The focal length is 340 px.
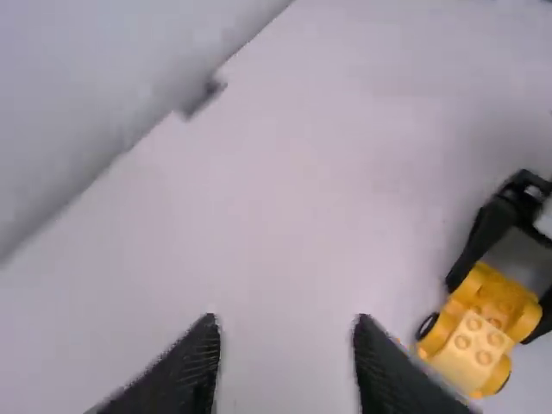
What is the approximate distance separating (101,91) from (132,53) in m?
0.052

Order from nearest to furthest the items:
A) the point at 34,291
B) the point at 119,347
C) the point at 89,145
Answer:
the point at 119,347
the point at 34,291
the point at 89,145

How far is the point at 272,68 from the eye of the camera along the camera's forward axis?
41.5cm

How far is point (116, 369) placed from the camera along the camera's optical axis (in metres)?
0.291

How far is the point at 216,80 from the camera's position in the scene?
41.8 cm

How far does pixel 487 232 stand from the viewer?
0.249 metres

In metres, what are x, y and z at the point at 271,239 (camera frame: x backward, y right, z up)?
(-0.324, -0.012, -0.028)

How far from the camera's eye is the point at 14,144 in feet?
1.028

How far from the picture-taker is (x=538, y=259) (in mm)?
290

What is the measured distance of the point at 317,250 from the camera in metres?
0.315

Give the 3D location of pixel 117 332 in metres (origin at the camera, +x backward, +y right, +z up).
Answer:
(-0.304, -0.151, -0.111)

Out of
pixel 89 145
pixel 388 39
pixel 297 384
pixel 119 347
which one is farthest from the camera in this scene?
pixel 388 39

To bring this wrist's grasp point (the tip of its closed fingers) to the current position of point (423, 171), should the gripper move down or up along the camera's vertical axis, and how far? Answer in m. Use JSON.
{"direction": "up", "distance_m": 0.074}

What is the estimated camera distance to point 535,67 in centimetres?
37.2

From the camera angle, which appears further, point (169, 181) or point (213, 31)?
point (213, 31)

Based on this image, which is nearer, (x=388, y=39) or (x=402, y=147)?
(x=402, y=147)

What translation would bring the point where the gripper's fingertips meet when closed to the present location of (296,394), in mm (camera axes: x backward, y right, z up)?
(-174, 10, -114)

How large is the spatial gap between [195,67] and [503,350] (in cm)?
43.0

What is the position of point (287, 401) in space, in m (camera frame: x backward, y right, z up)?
(-0.267, 0.003, -0.153)

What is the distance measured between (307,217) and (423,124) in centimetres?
16.3

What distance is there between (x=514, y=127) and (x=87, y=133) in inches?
17.79

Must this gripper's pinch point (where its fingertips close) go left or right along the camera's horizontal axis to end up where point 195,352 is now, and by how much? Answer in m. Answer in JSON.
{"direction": "left", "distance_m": 0.019}

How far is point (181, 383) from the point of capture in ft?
0.210

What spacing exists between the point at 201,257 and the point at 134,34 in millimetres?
239

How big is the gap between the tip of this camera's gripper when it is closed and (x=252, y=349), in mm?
211

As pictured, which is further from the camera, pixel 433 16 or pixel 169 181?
pixel 433 16

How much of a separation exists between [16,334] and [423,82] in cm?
49.2
